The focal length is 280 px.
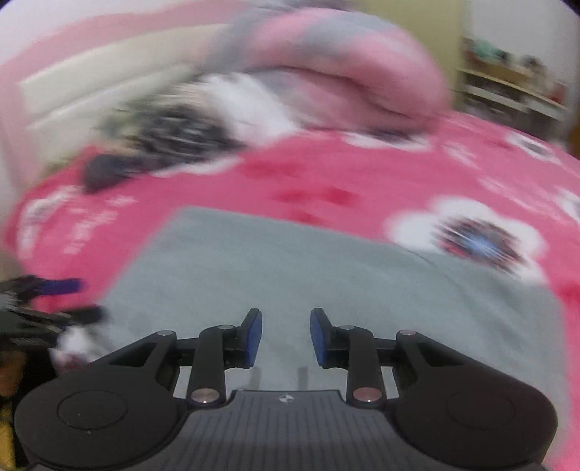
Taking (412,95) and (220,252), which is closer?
(220,252)

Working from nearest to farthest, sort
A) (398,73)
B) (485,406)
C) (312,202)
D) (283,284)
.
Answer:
(485,406) < (283,284) < (312,202) < (398,73)

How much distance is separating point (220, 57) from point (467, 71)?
64.08 inches

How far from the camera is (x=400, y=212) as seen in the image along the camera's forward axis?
357 millimetres

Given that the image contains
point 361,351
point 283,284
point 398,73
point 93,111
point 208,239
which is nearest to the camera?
point 361,351

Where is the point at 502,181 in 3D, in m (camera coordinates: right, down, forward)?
(0.393, -0.106, 0.398)

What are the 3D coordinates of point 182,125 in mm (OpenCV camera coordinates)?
(-242, -252, 562)

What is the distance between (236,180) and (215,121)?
238mm

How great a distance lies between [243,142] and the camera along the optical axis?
601 mm

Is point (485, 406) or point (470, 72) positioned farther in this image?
point (470, 72)

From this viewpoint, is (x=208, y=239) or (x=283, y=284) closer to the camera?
(x=283, y=284)

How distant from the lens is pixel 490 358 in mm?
173

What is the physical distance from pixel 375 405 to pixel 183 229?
0.319 metres

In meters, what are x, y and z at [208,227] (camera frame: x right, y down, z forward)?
(-0.099, -0.010, 0.327)

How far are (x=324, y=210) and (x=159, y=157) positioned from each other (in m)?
0.405

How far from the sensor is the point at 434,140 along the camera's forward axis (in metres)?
0.540

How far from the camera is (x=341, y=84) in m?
0.606

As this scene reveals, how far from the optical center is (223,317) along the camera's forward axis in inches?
9.38

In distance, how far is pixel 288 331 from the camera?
22.4 cm

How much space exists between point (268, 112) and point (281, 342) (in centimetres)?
58.9

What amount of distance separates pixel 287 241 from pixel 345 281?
78mm

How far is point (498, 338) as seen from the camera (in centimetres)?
18.5

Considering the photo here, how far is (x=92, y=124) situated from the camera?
780mm
